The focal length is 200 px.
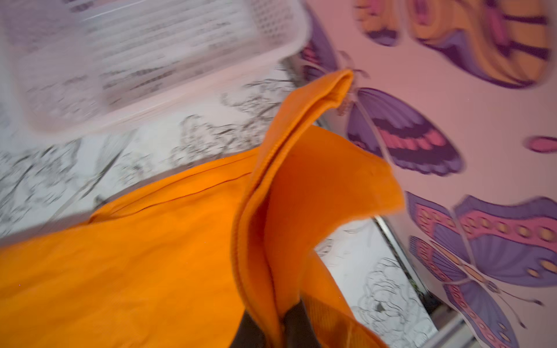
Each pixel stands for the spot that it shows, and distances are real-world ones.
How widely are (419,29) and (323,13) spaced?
0.439ft

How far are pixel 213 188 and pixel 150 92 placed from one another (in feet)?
0.596

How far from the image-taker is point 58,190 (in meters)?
0.295

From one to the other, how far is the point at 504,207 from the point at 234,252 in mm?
251

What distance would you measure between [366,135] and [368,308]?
0.260m

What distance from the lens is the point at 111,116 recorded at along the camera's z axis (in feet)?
0.700

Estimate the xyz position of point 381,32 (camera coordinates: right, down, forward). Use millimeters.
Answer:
(111, -134, 202)

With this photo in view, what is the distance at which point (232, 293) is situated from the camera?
296mm

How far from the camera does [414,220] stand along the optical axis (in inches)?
12.05

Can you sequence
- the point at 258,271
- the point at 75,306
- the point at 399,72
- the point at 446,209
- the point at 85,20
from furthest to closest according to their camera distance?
the point at 85,20
the point at 75,306
the point at 446,209
the point at 399,72
the point at 258,271

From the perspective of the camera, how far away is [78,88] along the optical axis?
0.313 metres

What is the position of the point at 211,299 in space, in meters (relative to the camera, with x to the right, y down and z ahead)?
(-0.093, 0.178, 0.291)

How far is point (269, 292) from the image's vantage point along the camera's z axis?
0.253 feet

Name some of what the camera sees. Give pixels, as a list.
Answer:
- hem (277, 138)

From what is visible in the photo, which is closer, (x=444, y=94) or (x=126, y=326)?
(x=444, y=94)

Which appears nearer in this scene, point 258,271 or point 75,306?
point 258,271

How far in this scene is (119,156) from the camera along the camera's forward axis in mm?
308

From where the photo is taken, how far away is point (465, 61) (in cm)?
15.4
